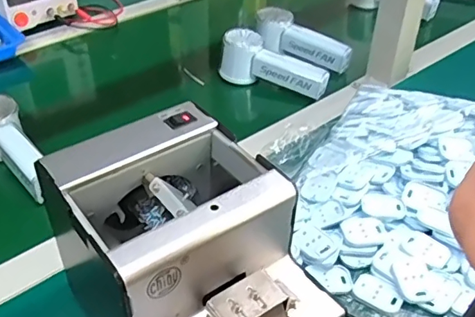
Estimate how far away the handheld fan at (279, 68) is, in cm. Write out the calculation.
Edges: (221, 54), (329, 74)
Real size ≈ 14.6 cm
Size in pixels = sqrt((329 - 221)^2 + (74 - 54)^2) = 110 px
Focal length ≈ 510 px
Distance from the camera = focal length * real size / size in pixels = 510 * 14.6 / 110 = 67.7 cm
